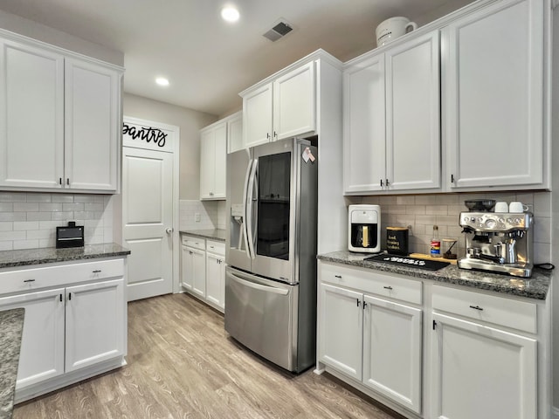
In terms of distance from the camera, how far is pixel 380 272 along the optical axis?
1.87 meters

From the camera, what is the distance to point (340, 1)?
2.15 meters

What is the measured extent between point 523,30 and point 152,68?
3.27 metres

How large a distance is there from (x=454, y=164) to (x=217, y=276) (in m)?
2.68

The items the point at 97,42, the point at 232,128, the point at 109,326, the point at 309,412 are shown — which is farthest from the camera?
the point at 232,128

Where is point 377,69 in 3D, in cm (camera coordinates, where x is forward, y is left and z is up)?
(221, -75, 108)

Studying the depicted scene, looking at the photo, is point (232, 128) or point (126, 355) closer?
point (126, 355)

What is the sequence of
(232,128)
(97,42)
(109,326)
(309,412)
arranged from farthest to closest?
(232,128) → (97,42) → (109,326) → (309,412)

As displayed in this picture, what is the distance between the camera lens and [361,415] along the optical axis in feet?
5.98

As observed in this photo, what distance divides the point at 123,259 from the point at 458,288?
2.34 m

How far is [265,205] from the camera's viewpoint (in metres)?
2.42

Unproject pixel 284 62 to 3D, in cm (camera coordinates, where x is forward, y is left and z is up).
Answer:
(311, -5, 159)

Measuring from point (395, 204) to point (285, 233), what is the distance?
39.1 inches

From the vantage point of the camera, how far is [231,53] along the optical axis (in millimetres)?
2920

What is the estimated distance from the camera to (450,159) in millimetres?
1875

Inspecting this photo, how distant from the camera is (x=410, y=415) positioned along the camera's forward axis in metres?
1.77

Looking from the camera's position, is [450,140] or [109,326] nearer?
[450,140]

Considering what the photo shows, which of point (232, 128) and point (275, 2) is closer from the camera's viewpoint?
point (275, 2)

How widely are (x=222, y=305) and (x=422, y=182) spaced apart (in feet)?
8.23

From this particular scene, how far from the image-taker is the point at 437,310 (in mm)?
1628

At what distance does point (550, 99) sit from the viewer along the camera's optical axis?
1549mm

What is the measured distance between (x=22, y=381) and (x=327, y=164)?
2.59 m

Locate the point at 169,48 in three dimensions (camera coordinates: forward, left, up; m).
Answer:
(2.82, 1.07, 1.58)
